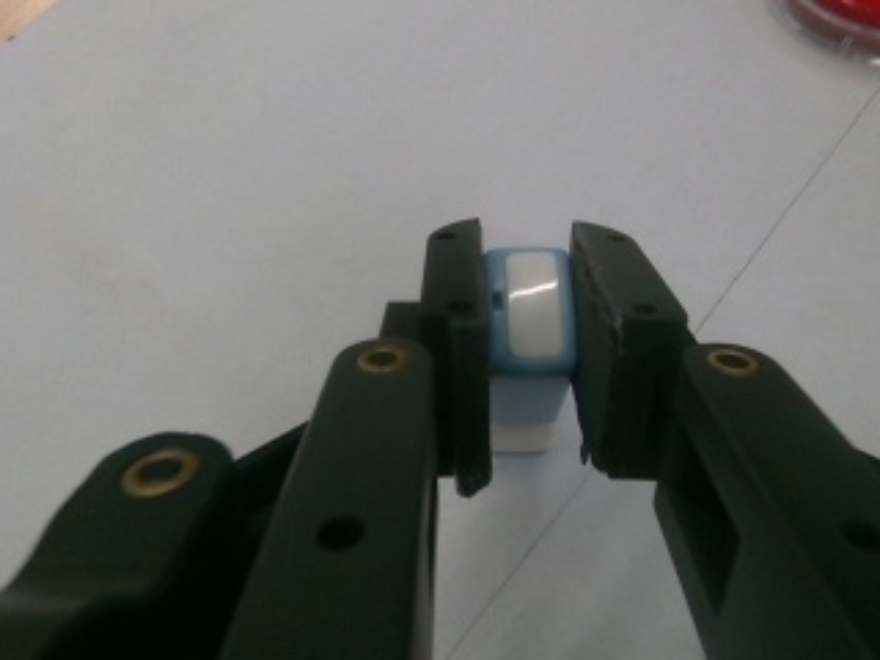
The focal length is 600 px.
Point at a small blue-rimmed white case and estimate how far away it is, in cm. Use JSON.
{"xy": [534, 334], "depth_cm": 10.5}
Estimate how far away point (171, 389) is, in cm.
17.2
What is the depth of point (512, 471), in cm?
15.1
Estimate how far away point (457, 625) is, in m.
0.138
